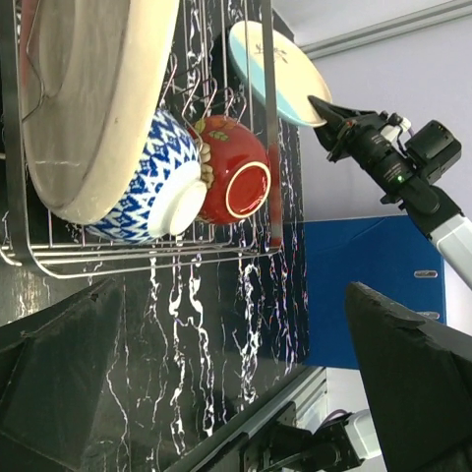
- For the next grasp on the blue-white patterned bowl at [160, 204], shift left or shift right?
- Left, as far as I can tell.
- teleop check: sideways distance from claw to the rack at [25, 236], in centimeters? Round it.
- Best guess: 10 cm left.
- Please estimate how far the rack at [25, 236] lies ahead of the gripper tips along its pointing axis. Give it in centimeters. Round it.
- 4 cm or so.
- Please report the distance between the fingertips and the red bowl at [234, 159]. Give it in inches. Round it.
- Estimated at 9 in.
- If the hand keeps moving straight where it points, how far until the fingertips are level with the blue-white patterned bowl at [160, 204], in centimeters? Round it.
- Looks like 12 cm.
